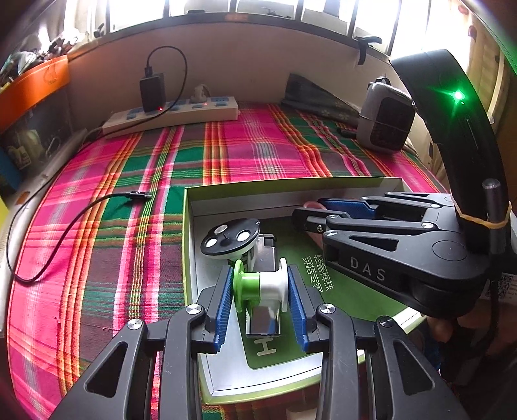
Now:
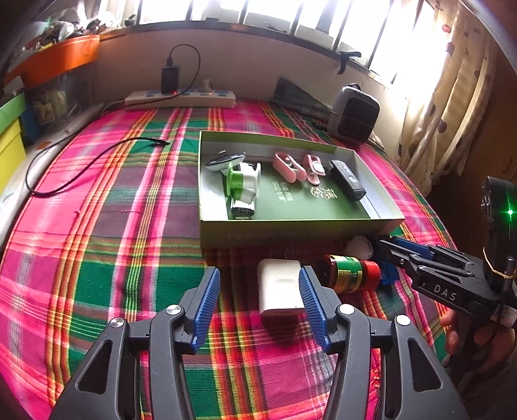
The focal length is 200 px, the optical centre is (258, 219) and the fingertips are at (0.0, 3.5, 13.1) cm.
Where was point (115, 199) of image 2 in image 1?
[92, 306]
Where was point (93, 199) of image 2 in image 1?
[69, 301]
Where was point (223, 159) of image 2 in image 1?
[227, 243]
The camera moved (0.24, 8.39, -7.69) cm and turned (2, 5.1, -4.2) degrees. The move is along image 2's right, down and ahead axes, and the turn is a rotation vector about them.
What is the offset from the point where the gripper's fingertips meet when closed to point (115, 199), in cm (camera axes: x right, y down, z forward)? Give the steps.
Match in image 1: (92, 306)
Lens distortion: too large to triangulate
Depth ~ 17.0 cm
Right of the camera ~ -15.0 cm
Down from the camera ~ -2.1 cm
From the fingertips = (right, down, depth) - fingertips = (-15.0, -2.1, 17.0) - (0.0, 3.5, 13.1) = (-15.0, -5.6, 3.9) cm
Between the fingers? no
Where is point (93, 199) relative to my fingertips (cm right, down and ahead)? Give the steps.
Match in image 1: (69, 301)
Lens distortion: too large to triangulate
Depth ~ 16.2 cm
Right of the camera ~ -18.0 cm
Down from the camera ~ -2.2 cm
From the fingertips = (right, down, depth) - fingertips = (-18.0, -2.2, 16.2) - (0.0, 3.5, 13.1) = (-18.0, -5.7, 3.1) cm
Between the fingers? no
